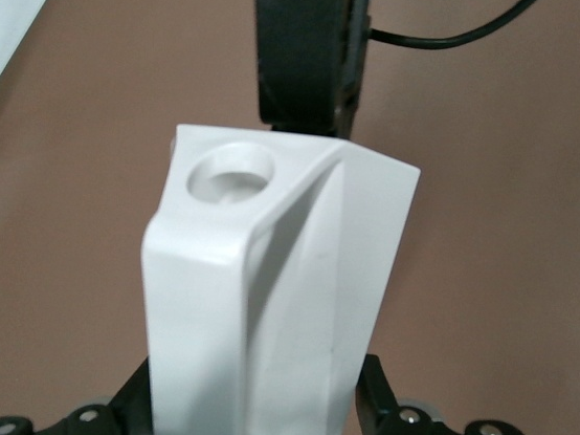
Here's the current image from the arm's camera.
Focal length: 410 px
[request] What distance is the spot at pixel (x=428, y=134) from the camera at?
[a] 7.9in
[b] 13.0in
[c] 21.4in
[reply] c
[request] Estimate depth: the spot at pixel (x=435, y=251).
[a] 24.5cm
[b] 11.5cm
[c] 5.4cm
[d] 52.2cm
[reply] d
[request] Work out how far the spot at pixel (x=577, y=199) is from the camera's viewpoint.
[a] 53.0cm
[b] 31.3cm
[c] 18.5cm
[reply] a
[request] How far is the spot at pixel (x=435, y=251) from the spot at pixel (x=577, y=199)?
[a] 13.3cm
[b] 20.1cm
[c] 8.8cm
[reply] b
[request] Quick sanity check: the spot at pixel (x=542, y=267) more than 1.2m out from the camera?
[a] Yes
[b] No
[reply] b
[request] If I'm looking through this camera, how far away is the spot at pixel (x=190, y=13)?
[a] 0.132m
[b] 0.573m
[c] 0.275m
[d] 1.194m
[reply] b
